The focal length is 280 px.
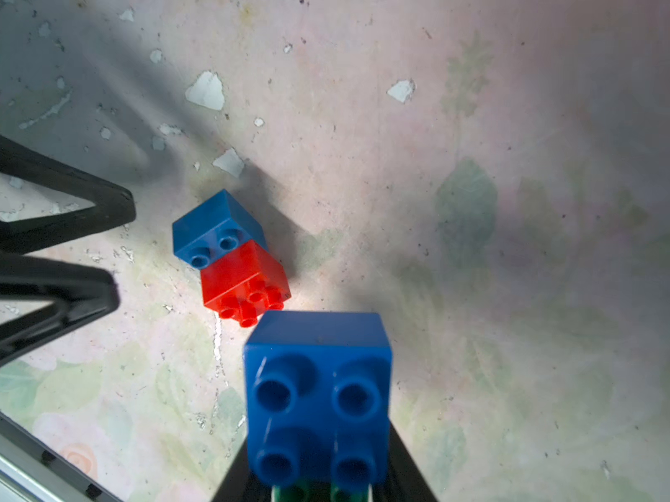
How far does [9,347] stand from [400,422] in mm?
179

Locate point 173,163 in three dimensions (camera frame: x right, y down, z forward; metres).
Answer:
(-0.091, -0.045, 0.153)

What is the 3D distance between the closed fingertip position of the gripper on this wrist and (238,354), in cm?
8.9

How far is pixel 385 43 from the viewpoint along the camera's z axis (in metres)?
0.145

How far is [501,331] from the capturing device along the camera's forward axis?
0.163 metres

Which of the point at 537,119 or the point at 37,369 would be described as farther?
the point at 37,369

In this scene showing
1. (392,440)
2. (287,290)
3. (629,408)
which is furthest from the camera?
(629,408)

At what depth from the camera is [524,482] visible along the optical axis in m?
0.175

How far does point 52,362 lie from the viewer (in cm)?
16.9

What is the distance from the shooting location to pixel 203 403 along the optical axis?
0.171m

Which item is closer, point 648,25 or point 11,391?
point 648,25

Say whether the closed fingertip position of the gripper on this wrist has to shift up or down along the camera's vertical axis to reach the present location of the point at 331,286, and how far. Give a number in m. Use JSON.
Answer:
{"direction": "up", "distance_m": 0.034}

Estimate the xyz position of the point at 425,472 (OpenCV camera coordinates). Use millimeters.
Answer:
(55, 127, 175)

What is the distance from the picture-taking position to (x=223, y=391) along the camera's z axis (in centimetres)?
17.0

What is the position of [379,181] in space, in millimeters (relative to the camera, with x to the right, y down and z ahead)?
(23, -34, 153)

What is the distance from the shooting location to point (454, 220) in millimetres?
156

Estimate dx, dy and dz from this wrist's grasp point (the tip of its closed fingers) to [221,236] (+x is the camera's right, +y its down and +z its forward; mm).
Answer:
(-44, -59, 29)

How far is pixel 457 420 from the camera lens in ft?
0.559

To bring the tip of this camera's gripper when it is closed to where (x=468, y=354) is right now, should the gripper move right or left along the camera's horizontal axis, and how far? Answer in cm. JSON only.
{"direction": "right", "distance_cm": 8.2}

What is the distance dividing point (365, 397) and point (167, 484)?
203 millimetres

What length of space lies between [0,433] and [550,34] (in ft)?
1.339

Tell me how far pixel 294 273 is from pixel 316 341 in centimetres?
9.7

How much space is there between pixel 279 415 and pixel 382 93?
0.468 feet

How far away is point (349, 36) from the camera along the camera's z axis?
145mm

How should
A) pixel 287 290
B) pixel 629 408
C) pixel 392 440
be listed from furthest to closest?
1. pixel 629 408
2. pixel 287 290
3. pixel 392 440

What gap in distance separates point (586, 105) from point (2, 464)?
1.373ft
